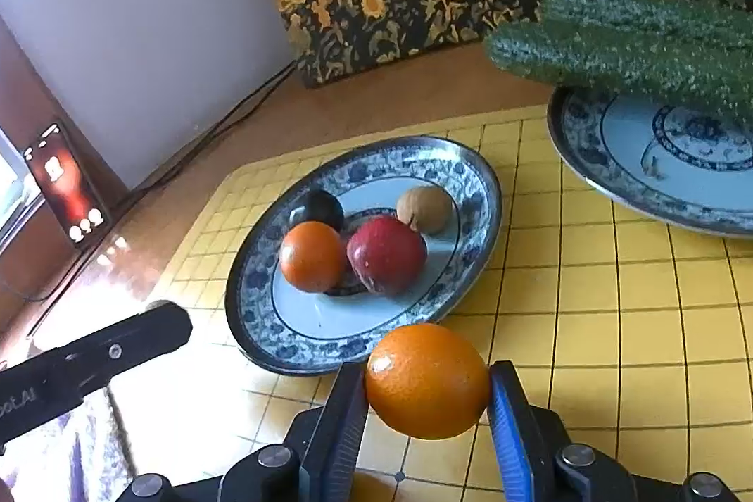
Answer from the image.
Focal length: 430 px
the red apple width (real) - 3.0 cm
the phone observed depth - 39.2 cm
